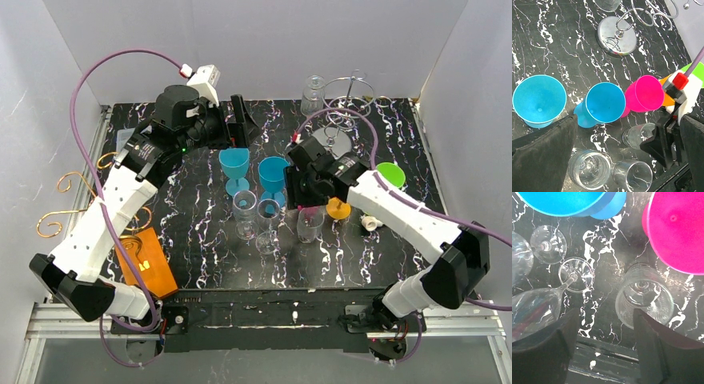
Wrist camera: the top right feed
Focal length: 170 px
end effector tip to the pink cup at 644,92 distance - 13in.
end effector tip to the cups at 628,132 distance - 14in.
